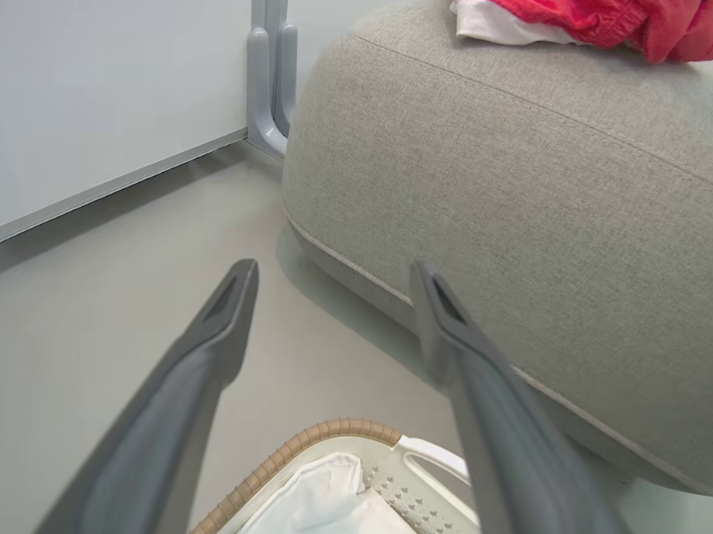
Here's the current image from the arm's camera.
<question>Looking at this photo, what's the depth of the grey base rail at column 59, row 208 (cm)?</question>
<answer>44.5 cm</answer>
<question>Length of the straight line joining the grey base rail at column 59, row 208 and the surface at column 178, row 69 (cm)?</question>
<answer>24.2 cm</answer>
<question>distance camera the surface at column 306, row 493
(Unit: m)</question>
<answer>0.268 m</answer>
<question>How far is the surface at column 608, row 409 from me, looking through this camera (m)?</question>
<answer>0.342 m</answer>
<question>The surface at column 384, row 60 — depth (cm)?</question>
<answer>31.8 cm</answer>
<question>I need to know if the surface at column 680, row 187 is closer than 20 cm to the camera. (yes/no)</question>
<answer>no</answer>
